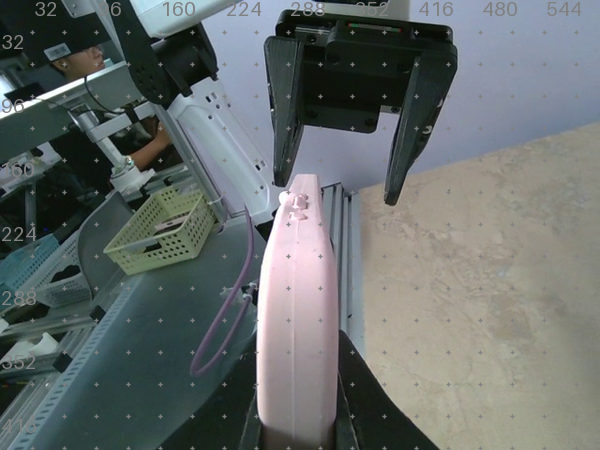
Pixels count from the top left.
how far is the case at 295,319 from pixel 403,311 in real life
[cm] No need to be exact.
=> ~45 cm
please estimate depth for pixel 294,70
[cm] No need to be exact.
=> It's about 19 cm away.
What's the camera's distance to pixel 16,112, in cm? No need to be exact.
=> Roughly 73 cm from the viewpoint.
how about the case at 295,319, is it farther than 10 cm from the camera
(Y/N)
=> N
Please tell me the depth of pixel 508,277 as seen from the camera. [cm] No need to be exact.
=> 45 cm or so.
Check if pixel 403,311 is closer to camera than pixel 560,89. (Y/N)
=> Y
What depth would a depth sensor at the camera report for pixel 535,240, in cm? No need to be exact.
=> Its depth is about 49 cm.
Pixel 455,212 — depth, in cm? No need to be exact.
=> That's 60 cm.
